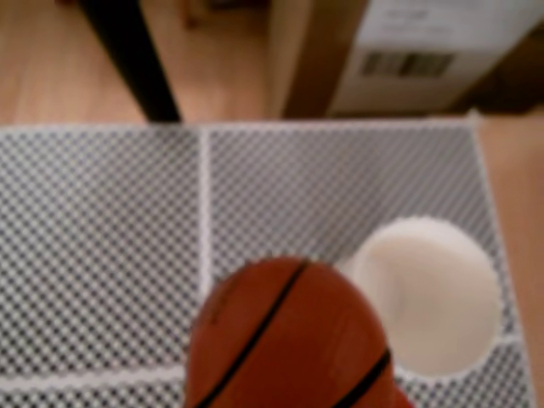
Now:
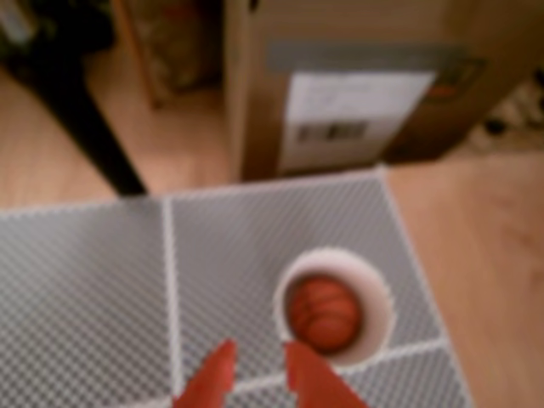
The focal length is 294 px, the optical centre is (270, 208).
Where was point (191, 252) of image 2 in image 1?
[229, 201]
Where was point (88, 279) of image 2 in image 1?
[108, 219]
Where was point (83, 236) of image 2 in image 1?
[103, 168]
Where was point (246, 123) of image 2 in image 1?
[305, 42]
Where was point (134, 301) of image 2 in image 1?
[161, 250]
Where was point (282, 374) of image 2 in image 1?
hidden
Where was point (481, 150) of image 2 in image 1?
out of view
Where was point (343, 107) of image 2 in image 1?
[434, 30]
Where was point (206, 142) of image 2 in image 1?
[243, 72]
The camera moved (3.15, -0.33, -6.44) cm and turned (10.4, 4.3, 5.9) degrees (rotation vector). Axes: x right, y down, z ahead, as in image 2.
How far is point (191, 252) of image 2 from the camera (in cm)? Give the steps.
In image 1: (229, 201)
Lens distortion: small
Without the rotation = (229, 201) rotated by (-10.4, -4.3, -5.9) degrees = (208, 261)
Parallax in x = 208 - 191 = 17 px
Pixels from centre = 208 - 270 = -62 px
Depth = (focal length * move right - pixels from centre * move ahead) / parallax = (294 * 3.15 - (-62) * (-6.44)) / 17 = (926.1 - 399.28) / 17 = 526.82 / 17 = 31.0 cm
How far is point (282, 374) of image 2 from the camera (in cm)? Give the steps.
In image 1: hidden, so can't triangulate
Depth ~ 28.8 cm
